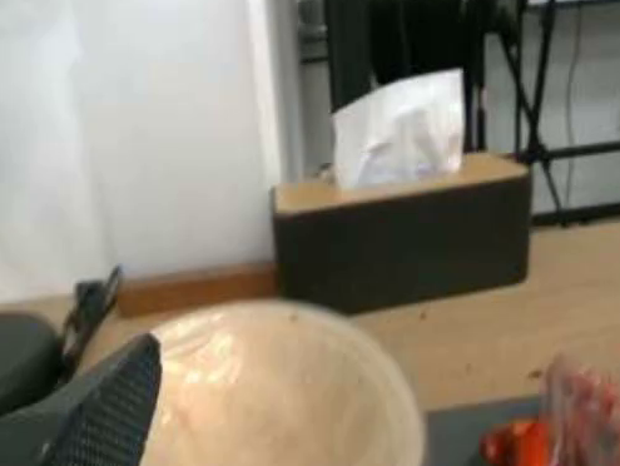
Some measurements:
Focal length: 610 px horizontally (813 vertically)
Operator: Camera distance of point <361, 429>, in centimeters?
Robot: 31.2 centimetres
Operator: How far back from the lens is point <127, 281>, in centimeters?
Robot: 61.9 centimetres
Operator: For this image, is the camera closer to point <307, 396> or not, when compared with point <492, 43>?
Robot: yes
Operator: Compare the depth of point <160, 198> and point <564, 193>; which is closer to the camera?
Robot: point <160, 198>
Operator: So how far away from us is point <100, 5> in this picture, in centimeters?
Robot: 56.9 centimetres
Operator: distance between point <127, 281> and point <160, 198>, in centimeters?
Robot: 7.4 centimetres
